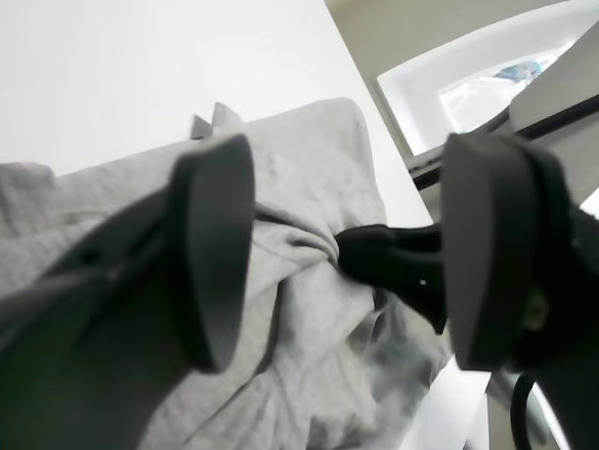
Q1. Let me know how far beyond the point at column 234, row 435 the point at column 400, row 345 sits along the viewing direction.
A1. How much farther the point at column 400, row 345 is than the point at column 234, row 435 from the camera: 0.168 m.

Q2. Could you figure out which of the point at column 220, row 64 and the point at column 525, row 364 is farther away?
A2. Ranking the point at column 220, row 64 and the point at column 525, row 364 by depth, the farther comes out as the point at column 220, row 64.

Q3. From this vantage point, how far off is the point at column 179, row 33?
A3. Measured from the camera, the point at column 179, row 33 is 0.333 m away.

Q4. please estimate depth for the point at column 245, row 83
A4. From the lens, the point at column 245, row 83 is about 0.371 m away.

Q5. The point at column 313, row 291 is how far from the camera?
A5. Relative to the camera, the point at column 313, row 291 sits at a depth of 0.319 m.

